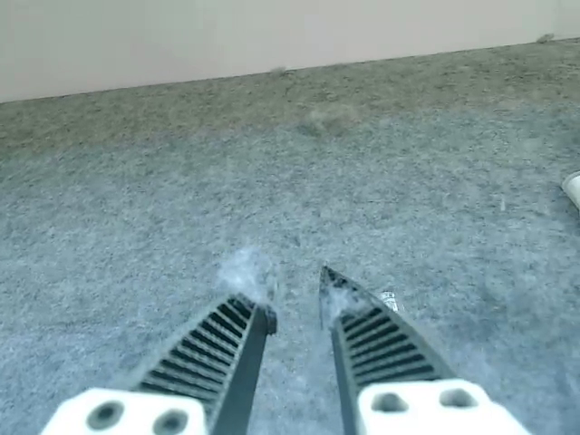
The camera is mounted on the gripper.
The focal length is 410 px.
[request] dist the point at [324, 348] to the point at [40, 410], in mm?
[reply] 147 mm.
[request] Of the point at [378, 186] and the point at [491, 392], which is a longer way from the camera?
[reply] The point at [378, 186].
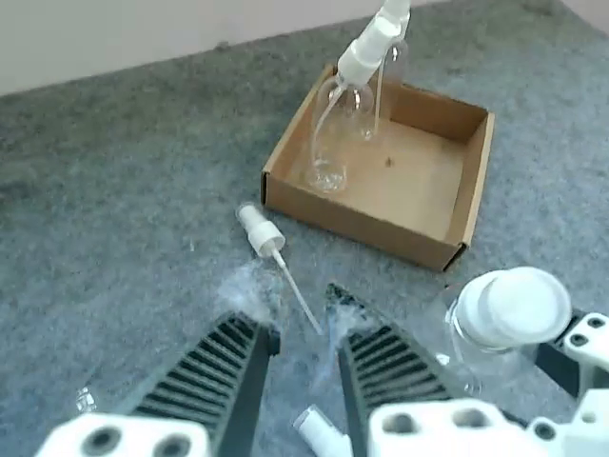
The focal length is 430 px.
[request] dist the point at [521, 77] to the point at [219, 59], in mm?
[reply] 332 mm.
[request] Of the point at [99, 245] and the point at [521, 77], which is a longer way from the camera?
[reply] The point at [521, 77].
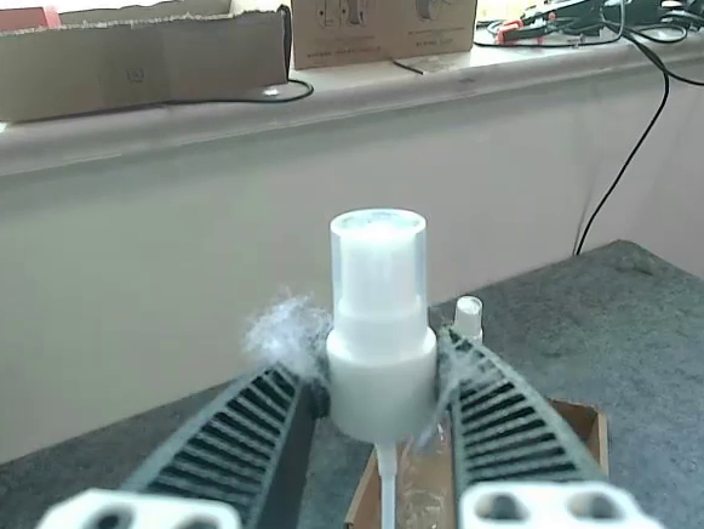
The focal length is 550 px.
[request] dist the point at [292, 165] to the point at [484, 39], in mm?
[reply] 238 mm.
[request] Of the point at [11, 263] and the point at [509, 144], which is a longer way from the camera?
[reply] The point at [509, 144].
